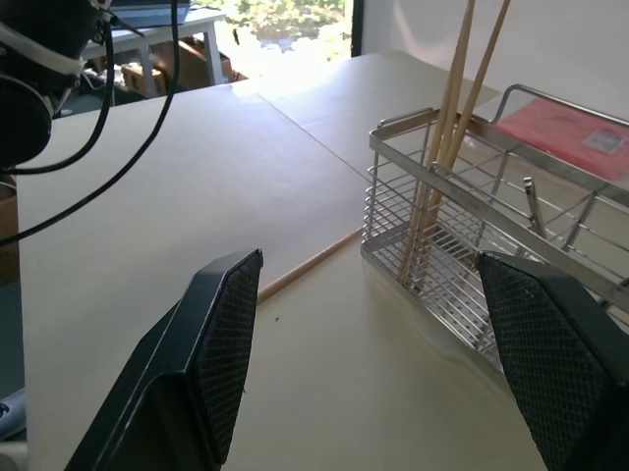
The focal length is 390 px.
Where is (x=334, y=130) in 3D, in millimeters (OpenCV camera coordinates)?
(39, -164, 612)

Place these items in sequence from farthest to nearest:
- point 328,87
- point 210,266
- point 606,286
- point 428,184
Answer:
point 328,87
point 428,184
point 606,286
point 210,266

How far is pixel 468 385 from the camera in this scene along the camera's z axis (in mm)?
289

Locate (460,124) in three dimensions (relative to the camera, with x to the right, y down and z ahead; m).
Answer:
(0.115, -0.085, 0.296)

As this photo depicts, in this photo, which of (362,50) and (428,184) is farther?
(362,50)

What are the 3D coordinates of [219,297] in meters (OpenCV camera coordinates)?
(-0.017, 0.011, 0.072)

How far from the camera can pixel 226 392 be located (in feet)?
0.234

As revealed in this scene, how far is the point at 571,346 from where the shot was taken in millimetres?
64

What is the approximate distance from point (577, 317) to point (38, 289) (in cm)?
43.6

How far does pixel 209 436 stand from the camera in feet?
0.212

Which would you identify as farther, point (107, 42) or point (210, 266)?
point (107, 42)

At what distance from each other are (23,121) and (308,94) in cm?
53.5

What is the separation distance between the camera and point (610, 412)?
5.8cm

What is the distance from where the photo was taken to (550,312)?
0.228 feet

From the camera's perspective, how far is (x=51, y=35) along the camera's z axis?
241mm

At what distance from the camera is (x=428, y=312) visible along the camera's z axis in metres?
0.334

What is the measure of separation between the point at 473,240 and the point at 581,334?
33.3cm

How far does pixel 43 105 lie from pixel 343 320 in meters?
0.272

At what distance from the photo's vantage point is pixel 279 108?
67.4cm

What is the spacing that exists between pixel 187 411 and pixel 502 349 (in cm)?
6.8

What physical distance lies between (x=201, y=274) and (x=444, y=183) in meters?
0.211

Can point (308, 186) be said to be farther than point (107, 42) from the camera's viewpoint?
Yes

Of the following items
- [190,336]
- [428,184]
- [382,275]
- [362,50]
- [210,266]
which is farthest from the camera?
[362,50]
